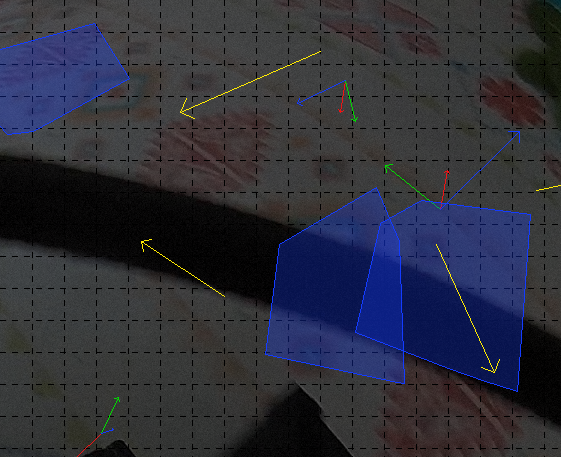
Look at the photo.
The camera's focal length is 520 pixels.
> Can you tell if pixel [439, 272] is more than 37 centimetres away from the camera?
No
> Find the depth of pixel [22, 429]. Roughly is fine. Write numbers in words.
Twenty-three centimetres
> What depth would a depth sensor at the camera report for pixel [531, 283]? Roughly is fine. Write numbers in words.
Twenty-nine centimetres
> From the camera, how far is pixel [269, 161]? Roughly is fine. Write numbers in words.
Thirty-four centimetres
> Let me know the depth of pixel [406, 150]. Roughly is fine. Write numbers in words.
Thirty-five centimetres
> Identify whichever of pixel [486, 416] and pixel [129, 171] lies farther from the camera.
Pixel [129, 171]
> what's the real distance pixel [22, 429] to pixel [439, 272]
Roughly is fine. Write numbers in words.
Twenty-five centimetres
